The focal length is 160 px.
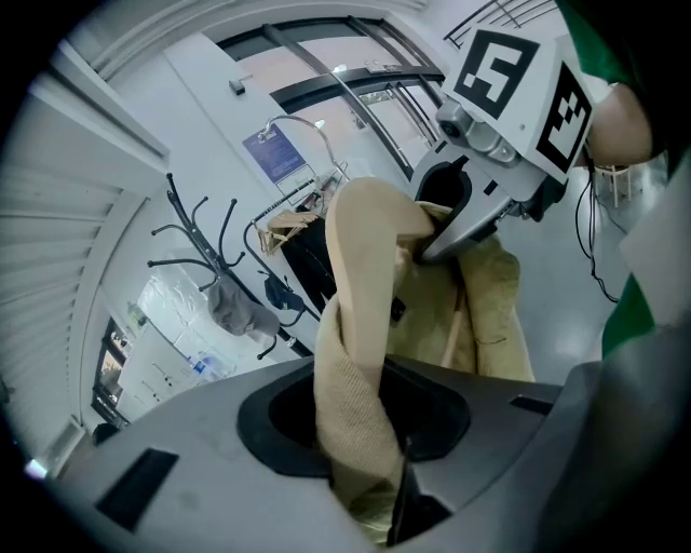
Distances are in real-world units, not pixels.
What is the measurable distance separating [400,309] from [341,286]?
0.07 meters

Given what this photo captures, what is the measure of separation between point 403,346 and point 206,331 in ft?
3.32

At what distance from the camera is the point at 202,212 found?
0.91 metres

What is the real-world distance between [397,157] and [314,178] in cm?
127.5

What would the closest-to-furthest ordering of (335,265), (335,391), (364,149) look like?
(335,391)
(335,265)
(364,149)

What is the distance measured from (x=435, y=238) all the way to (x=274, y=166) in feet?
4.42

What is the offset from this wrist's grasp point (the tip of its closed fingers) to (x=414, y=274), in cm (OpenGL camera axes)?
(5.6, 5.4, -4.0)

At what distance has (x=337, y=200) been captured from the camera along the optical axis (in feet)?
0.32

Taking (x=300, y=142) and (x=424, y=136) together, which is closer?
(x=300, y=142)

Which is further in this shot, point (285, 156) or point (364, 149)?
point (364, 149)

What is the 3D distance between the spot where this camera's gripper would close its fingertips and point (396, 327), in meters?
0.04

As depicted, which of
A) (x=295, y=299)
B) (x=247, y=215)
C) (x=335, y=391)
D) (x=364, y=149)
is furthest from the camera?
(x=364, y=149)

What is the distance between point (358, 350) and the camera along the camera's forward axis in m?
0.08

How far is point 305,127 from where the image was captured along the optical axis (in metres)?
1.04

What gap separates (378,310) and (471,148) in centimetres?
15.1

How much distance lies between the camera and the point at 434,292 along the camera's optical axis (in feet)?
0.52

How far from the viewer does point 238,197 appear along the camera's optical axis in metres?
0.99

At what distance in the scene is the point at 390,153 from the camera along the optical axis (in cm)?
164.4

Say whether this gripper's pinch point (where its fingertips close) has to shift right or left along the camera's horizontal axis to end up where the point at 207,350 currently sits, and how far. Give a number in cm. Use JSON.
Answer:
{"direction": "left", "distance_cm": 80.0}

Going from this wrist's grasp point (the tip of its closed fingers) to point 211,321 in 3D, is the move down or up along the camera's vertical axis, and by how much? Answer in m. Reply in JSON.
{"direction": "down", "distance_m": 0.188}

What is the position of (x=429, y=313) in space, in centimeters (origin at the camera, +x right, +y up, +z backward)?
(8.1, -3.8, -15.1)

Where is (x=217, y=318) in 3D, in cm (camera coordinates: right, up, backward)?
(-42.4, -13.9, -44.2)

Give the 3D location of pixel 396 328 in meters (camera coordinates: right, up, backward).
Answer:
(0.042, -0.046, -0.133)

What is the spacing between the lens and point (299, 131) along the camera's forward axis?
103.7 centimetres

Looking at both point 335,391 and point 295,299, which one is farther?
point 295,299

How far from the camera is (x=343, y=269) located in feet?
0.30

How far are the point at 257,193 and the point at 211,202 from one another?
358mm
